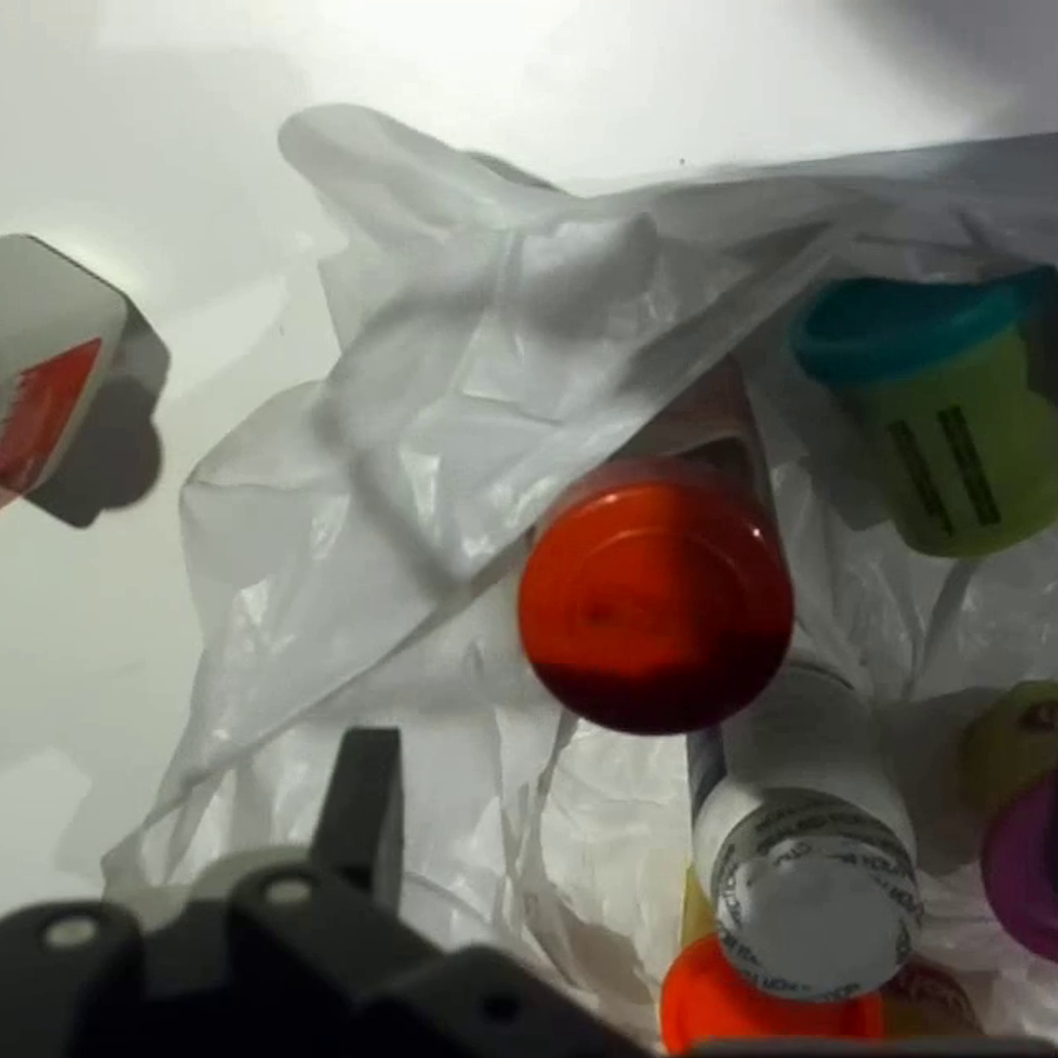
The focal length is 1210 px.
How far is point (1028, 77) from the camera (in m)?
0.252
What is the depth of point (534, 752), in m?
0.297
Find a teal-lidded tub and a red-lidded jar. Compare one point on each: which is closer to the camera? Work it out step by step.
Teal-lidded tub: at (947, 413), depth ≈ 23.9 cm
Red-lidded jar: at (655, 599), depth ≈ 18.9 cm
Comparison: 18.9 < 23.9
Closer: red-lidded jar
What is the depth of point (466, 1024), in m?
0.089
